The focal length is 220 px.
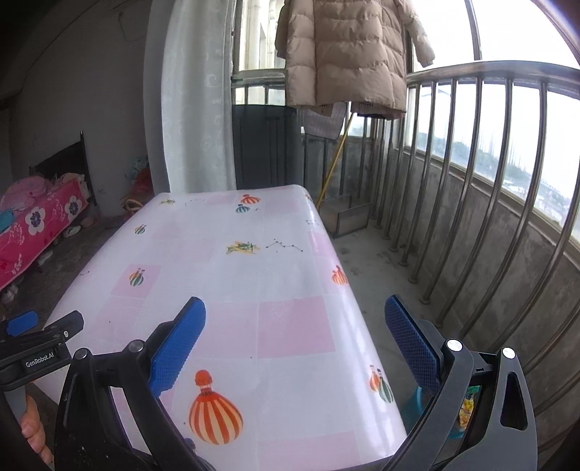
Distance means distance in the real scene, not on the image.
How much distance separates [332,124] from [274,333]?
1.351 metres

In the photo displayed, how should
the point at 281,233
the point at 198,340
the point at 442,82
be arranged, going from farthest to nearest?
the point at 442,82, the point at 281,233, the point at 198,340

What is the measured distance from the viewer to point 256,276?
35.1cm

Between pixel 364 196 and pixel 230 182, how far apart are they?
3.476ft

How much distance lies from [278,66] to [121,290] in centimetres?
194.5

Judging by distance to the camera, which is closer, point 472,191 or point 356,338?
point 356,338

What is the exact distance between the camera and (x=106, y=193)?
4.989 feet

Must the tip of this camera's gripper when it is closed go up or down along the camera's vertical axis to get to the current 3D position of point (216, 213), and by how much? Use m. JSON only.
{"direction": "up", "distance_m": 0.100}

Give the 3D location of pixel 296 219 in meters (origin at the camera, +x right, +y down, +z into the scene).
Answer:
(0.002, -0.042, 0.526)

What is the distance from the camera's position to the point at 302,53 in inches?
25.80

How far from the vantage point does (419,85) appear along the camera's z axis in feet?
2.492

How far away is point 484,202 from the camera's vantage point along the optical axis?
60.6 cm

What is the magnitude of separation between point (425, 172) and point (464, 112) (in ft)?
1.167

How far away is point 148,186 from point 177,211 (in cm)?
86.4

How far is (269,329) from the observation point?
262 millimetres

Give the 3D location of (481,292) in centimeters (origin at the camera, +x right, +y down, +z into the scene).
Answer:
(72.3, 21.7, 61.9)

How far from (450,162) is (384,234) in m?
0.712

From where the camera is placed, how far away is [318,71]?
2.291ft

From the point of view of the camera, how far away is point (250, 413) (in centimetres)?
16.6

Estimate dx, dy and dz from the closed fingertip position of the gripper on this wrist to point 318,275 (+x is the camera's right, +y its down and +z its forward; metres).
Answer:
(0.035, 0.024, 0.224)

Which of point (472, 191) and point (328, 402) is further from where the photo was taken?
point (472, 191)

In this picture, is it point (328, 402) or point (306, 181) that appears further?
point (306, 181)

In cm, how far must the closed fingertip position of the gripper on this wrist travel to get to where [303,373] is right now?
13.6

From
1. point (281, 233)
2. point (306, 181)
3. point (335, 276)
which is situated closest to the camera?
point (335, 276)

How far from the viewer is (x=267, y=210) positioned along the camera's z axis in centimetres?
57.8

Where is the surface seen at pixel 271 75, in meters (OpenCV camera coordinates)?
(-0.174, -1.154, 1.274)

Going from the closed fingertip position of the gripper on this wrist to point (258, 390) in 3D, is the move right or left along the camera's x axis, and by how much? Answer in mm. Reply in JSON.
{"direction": "left", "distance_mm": 40}
